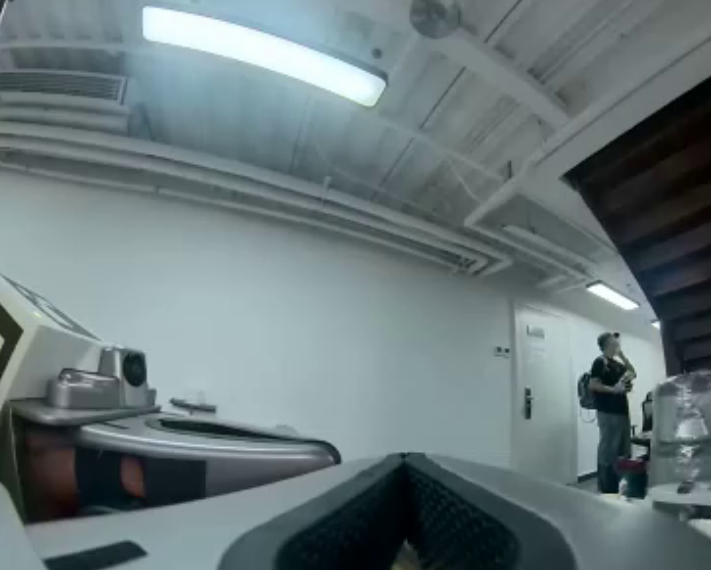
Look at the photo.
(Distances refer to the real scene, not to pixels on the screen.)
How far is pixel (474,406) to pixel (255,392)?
Approx. 6.4 ft
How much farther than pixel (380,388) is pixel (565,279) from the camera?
Approx. 1.9 ft
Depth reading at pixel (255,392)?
Approx. 6.6 ft
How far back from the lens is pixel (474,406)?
Approx. 8.1 ft
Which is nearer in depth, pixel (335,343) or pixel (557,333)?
Pixel (335,343)
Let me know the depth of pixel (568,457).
Approx. 8.5 ft
